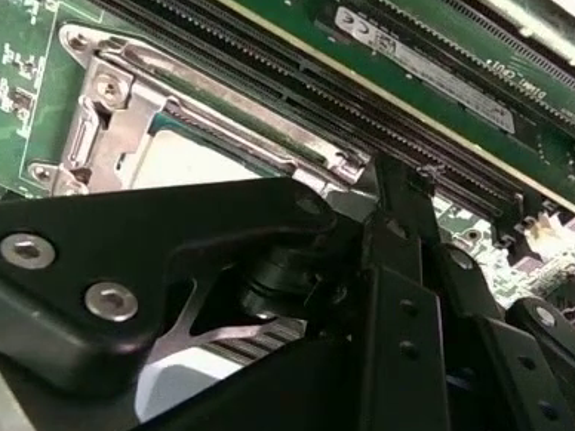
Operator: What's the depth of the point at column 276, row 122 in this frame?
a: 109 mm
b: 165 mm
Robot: b
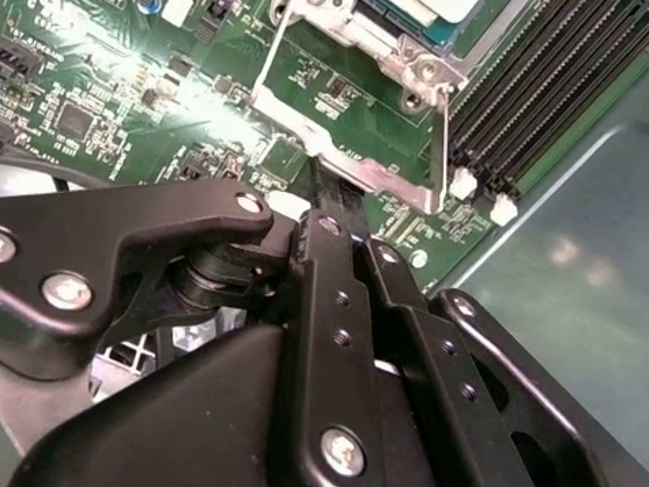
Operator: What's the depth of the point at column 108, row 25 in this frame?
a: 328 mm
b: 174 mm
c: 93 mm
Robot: b
